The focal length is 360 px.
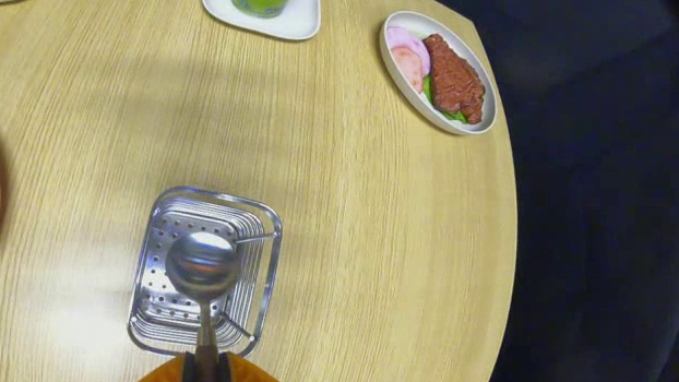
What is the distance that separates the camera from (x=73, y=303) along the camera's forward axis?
20.9cm

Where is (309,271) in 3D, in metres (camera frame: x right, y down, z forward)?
(-0.025, 0.082, 0.315)

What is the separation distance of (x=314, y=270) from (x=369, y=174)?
12.7 cm

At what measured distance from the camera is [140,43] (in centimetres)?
28.8

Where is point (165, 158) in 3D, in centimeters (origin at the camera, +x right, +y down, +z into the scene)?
(-14.5, -3.3, 27.6)

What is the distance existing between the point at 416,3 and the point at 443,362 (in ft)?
1.97

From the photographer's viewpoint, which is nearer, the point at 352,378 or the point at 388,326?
the point at 352,378

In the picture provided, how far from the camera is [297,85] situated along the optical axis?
363 millimetres

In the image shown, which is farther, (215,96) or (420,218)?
(420,218)

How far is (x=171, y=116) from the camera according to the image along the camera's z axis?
28.8cm

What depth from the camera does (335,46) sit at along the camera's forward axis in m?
0.41

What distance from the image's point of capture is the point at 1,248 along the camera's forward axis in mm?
185

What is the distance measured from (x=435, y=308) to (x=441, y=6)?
570 mm

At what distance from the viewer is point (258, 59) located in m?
0.35

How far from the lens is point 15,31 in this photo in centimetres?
22.0

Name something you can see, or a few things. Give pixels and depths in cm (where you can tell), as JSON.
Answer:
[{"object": "white coaster", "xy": [306, 18], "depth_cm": 38.7}, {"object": "wire cutlery holder", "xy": [166, 307]}, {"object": "wooden table", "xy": [111, 88], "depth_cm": 26.5}]

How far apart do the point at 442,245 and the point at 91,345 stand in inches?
14.70

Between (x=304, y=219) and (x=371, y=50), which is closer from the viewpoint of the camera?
(x=304, y=219)
